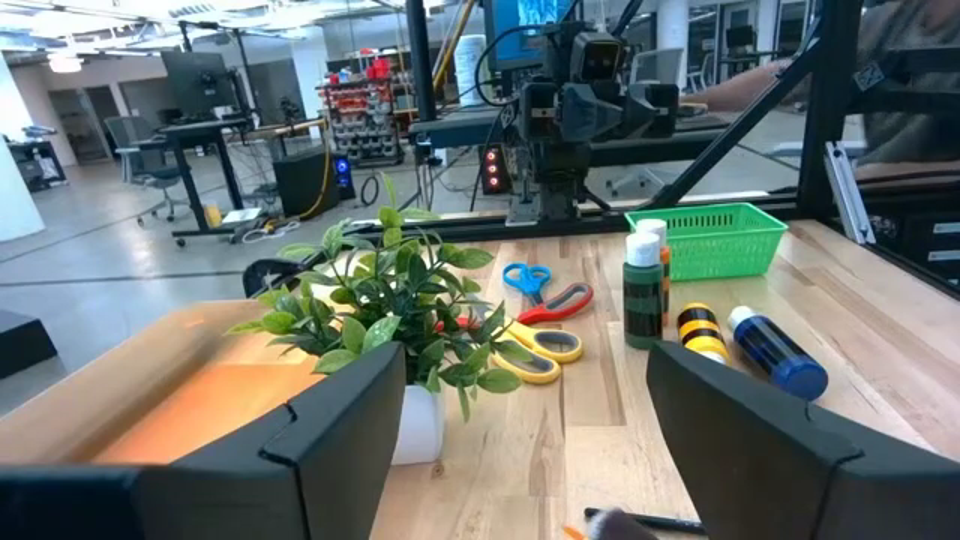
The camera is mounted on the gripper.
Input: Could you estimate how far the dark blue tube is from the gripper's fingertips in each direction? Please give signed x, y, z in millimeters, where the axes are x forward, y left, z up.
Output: [220, -205, -50]
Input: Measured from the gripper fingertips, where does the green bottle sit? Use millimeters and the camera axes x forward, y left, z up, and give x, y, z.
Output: [293, -120, 25]
